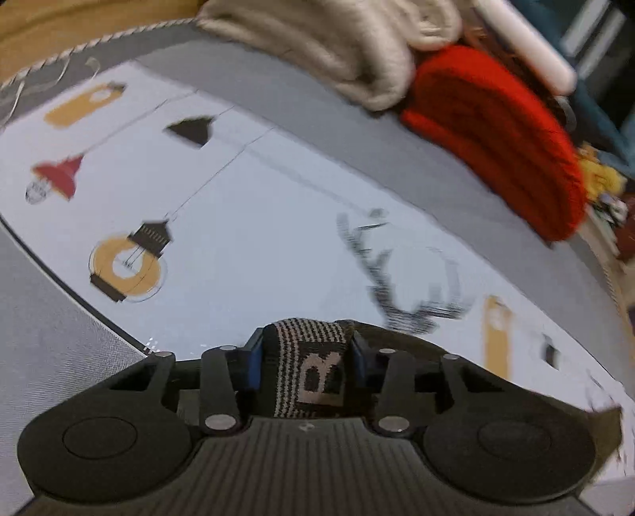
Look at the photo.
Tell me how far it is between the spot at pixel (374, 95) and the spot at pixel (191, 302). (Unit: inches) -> 20.3 in
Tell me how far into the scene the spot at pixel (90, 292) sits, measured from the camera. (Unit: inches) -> 6.6 in
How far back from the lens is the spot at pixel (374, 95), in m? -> 0.502 m
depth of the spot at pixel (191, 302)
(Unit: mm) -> 198 mm
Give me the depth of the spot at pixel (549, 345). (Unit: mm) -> 362 mm
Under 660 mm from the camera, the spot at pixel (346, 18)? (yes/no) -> Yes
